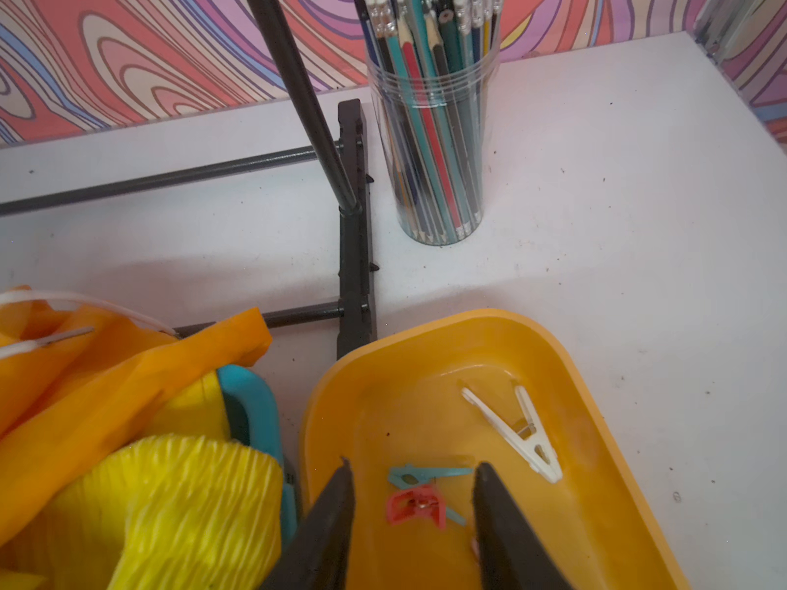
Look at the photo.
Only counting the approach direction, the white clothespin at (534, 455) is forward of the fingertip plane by 9 cm.
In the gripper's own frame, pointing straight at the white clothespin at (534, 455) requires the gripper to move down.
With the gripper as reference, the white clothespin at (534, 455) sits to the right.
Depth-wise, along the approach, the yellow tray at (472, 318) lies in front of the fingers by 12 cm.
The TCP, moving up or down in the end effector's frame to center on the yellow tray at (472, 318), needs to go 2 cm down.
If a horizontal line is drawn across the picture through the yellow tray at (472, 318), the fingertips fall below it.
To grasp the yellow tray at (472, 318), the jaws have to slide right.
